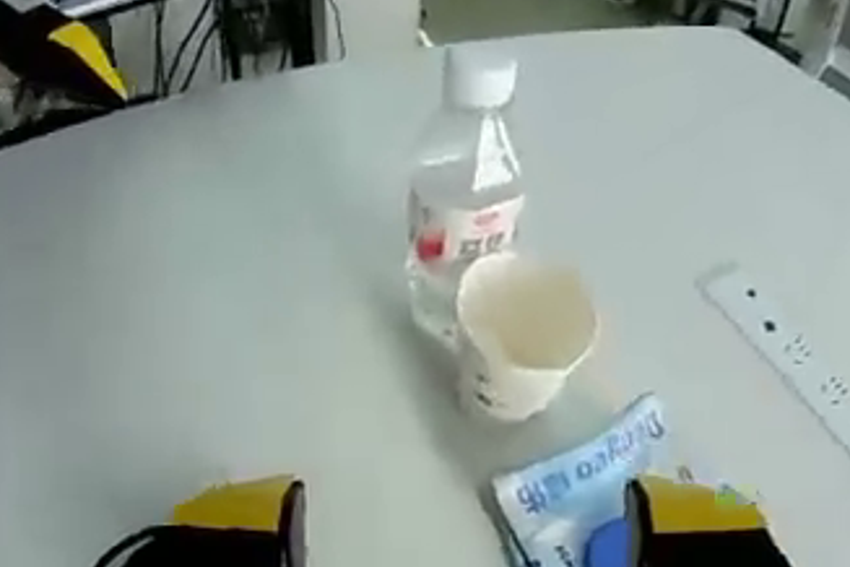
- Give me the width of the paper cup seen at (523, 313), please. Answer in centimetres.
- 6.2 centimetres
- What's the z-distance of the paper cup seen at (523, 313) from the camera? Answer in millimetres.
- 264 millimetres
